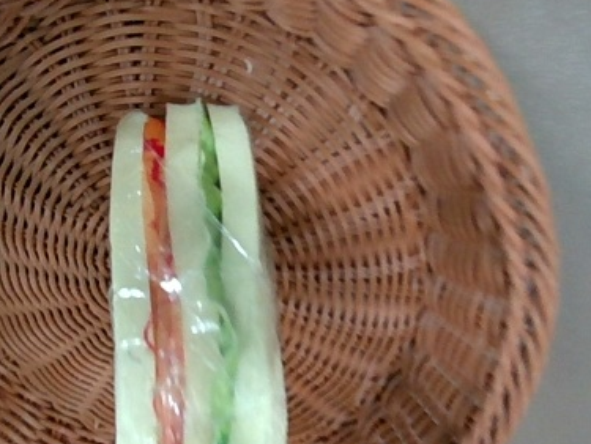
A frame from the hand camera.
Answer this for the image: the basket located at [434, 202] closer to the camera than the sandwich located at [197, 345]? no
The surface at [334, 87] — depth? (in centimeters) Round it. 23cm
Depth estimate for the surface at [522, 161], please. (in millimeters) 188mm
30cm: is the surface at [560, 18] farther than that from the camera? no
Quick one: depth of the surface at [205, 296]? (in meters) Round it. 0.19m
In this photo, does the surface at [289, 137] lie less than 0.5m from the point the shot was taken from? yes
